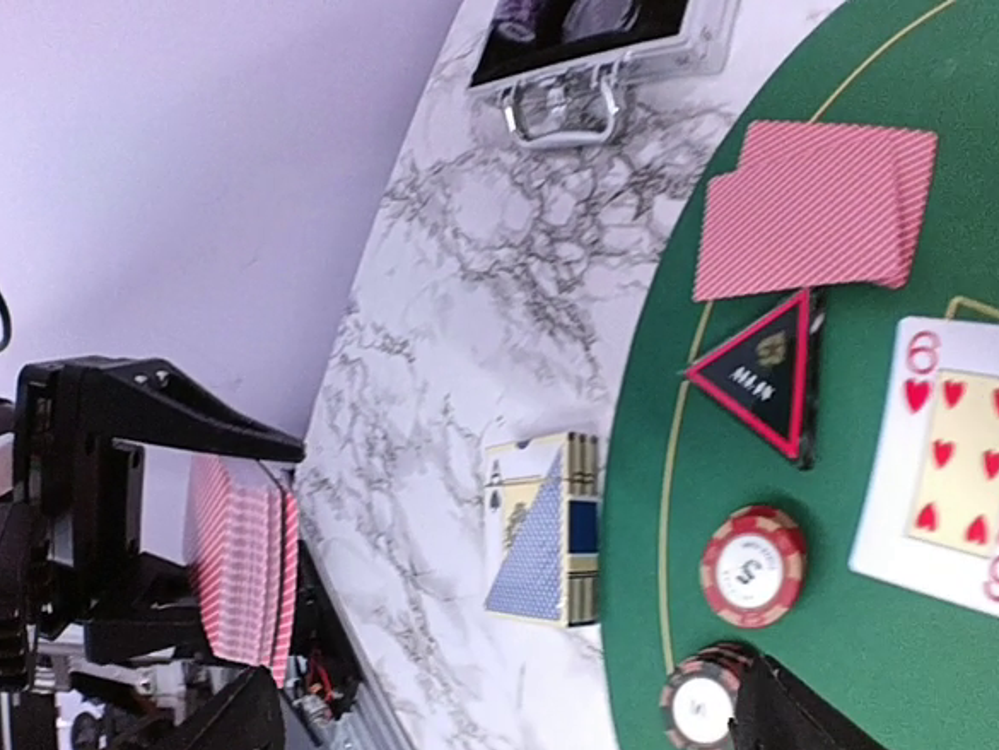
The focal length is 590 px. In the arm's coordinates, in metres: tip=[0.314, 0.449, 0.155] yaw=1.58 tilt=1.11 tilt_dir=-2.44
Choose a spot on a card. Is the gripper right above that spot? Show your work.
Card: pixel (960, 487)
Where the gripper would land: (822, 625)
Gap right in the picture ≈ 0.054 m
Gap up in the picture ≈ 0.039 m
Picture right, in the arm's axes = (cos(yaw), sin(yaw)) = (cos(1.58), sin(1.58)) = (-0.009, 1.000)
Picture up, in the arm's axes = (-sin(yaw), cos(yaw)) = (-1.000, -0.009)
Move = gap right × picture right + gap up × picture up = 0.054 × (-0.009, 1.000) + 0.039 × (-1.000, -0.009) = (-0.039, 0.054) m
Goal = tip + move = (0.314, 0.449) + (-0.039, 0.054) = (0.275, 0.503) m
Length of the move = √((-0.039)² + 0.054²) = 0.067 m
Lined up (within 0.02 m)? 0.067 ≥ 0.02, so no
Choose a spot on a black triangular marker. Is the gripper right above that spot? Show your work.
Black triangular marker: pixel (760, 375)
Where the gripper would land: (822, 625)
Gap right in the picture ≈ -0.009 m
Gap up in the picture ≈ 0.092 m
Picture right, in the arm's axes = (cos(yaw), sin(yaw)) = (cos(1.58), sin(1.58)) = (-0.009, 1.000)
Picture up, in the arm's axes = (-sin(yaw), cos(yaw)) = (-1.000, -0.009)
Move = gap right × picture right + gap up × picture up = -0.009 × (-0.009, 1.000) + 0.092 × (-1.000, -0.009) = (-0.092, -0.010) m
Goal = tip + move = (0.314, 0.449) + (-0.092, -0.010) = (0.222, 0.439) m
Length of the move = √((-0.092)² + (-0.010)²) = 0.093 m
Lined up (within 0.02 m)? 0.093 ≥ 0.02, so no
